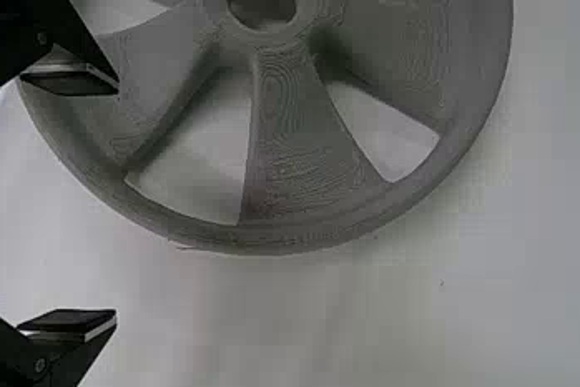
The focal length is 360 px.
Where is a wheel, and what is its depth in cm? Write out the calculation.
Pixel: (422, 48)
Edge pixels: (39, 127), (481, 127)
Apparent size = 481 - 39 = 442 px
Real size ≈ 24.8 cm
Depth = focal length × real size / apparent size = 360 × 24.8 / 442 = 20.2 cm
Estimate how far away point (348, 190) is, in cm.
22.1
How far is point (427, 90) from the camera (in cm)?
23.0
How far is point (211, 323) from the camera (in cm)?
23.4
